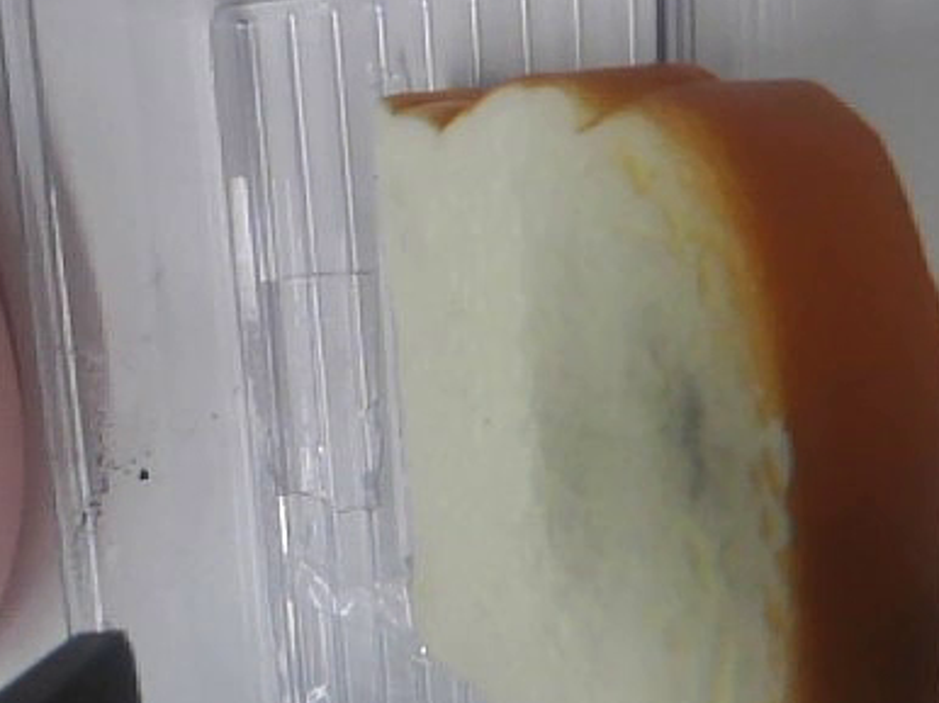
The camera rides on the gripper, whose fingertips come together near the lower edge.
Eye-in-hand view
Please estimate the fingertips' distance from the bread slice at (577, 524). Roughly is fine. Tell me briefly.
Estimated at 57 mm.
